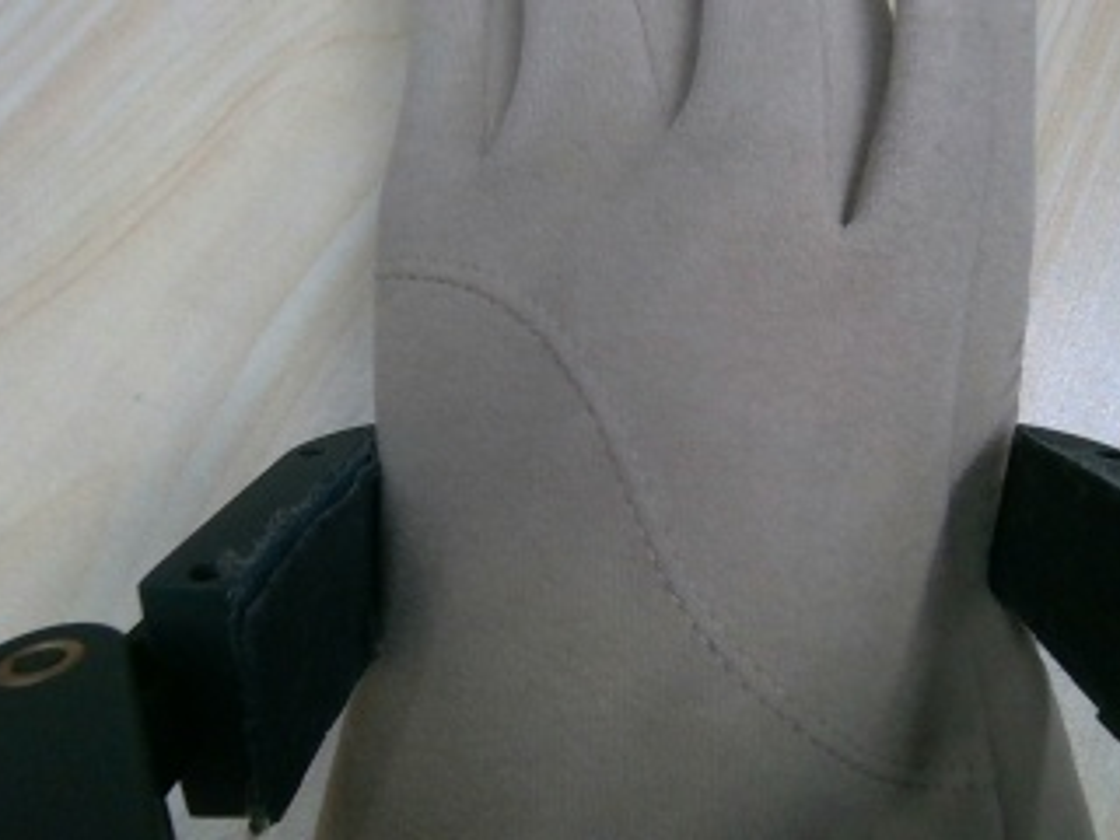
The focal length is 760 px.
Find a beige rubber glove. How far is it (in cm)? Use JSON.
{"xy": [708, 190], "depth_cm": 10.2}
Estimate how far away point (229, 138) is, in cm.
12.6
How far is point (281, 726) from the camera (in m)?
0.07
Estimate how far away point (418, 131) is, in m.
0.11
